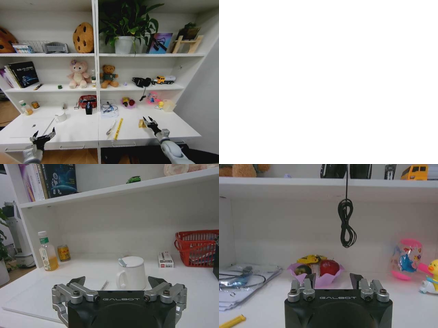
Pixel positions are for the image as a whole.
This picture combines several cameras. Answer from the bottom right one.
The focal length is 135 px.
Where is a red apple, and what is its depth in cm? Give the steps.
Location: (329, 267)
Edges: (319, 268), (339, 267)
Size in the image = sqrt((339 - 319)**2 + (268 - 267)**2) = 20 px
True size ~ 7.8 cm
Depth = focal length * true size / size in the image = 135 * 7.8 / 20 = 52.6 cm
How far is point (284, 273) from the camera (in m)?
0.60
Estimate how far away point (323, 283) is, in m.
0.47
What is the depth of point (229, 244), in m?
0.61
